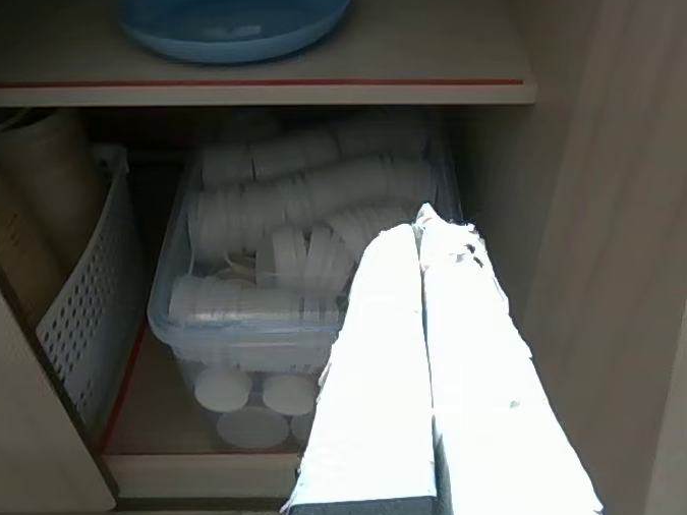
distance between the spot at pixel <590, 237> and the spot at pixel <4, 218> (cm) = 50
inner shelf position in the image = <423, 62>
